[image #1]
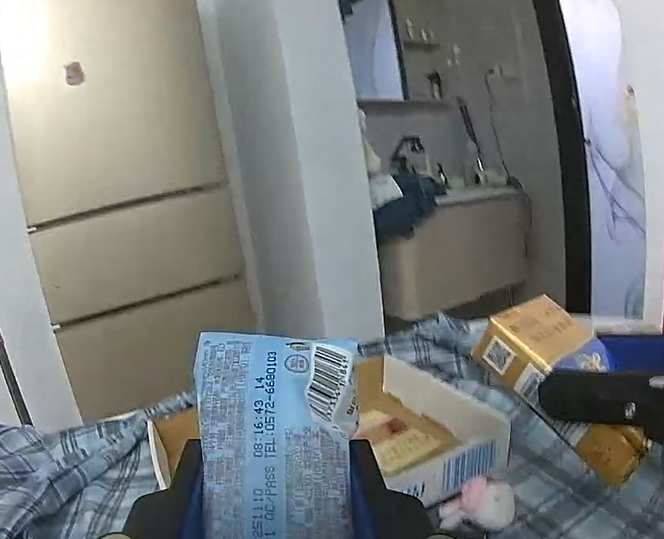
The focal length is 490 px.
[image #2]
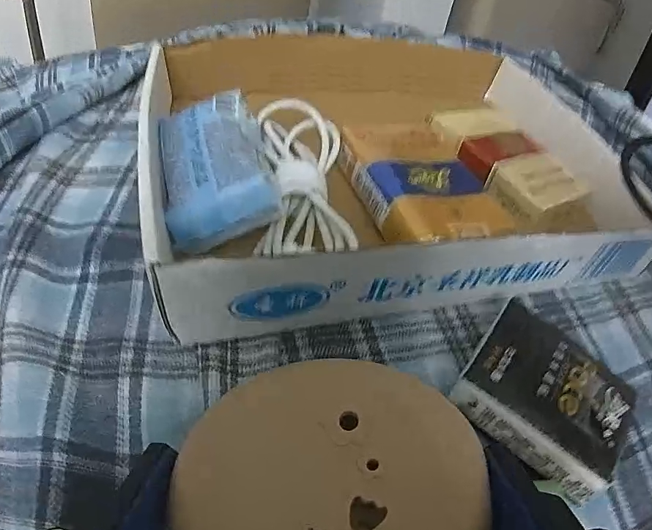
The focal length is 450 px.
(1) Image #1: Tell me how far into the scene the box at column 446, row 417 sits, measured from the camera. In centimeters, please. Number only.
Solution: 39.8
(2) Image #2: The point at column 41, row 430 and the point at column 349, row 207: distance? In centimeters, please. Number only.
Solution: 15.5
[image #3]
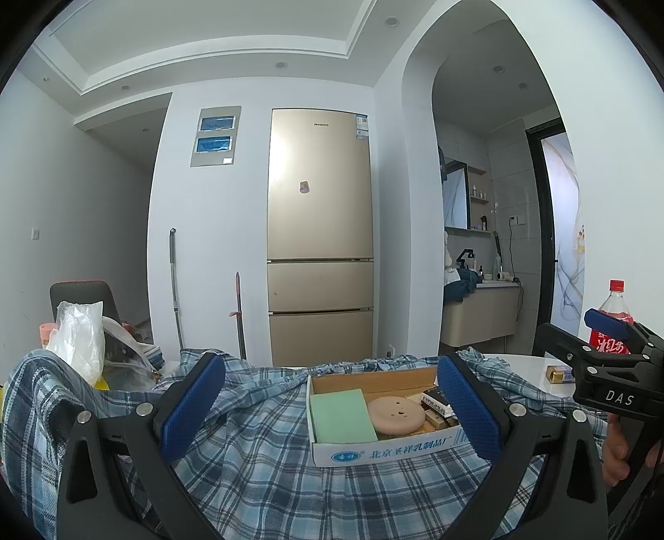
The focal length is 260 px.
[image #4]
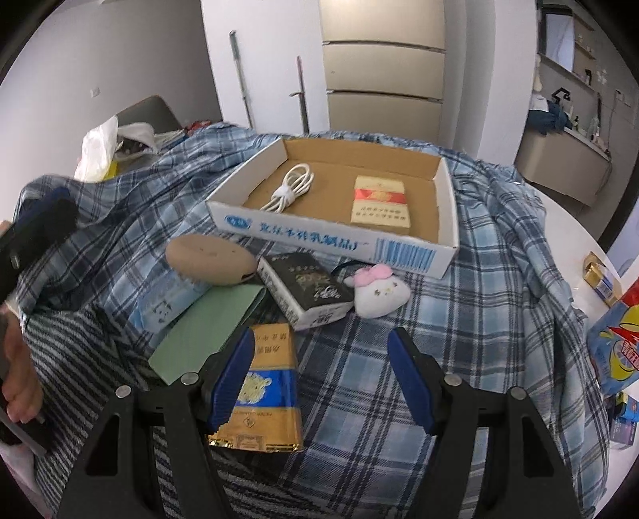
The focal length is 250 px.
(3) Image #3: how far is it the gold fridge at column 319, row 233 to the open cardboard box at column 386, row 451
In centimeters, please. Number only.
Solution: 105.7
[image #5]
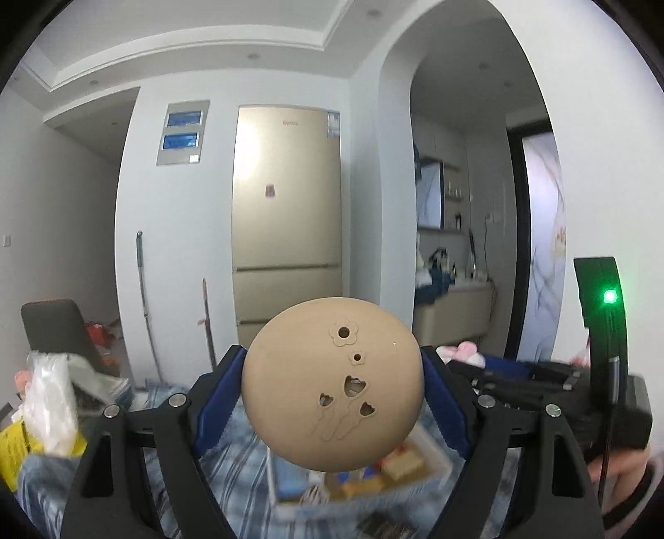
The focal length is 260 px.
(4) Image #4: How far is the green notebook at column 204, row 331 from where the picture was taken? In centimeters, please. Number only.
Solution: 16.0
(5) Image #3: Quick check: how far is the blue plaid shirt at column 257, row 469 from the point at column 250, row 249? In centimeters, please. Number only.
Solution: 152.7
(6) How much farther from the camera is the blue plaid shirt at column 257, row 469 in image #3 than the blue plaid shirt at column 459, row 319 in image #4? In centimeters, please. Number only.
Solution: 4.4
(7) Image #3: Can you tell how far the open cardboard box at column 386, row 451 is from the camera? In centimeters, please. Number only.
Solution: 23.1
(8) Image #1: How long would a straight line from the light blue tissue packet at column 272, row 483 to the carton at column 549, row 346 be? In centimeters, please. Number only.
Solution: 13.4
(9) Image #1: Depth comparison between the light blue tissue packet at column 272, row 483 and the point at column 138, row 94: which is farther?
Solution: point at column 138, row 94
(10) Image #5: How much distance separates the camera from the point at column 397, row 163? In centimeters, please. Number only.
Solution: 134.8
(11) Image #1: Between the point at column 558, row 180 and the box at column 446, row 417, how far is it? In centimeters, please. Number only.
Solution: 192.9
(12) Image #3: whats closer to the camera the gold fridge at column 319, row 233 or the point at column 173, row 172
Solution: gold fridge at column 319, row 233
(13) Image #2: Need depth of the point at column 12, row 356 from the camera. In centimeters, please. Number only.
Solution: 12.9
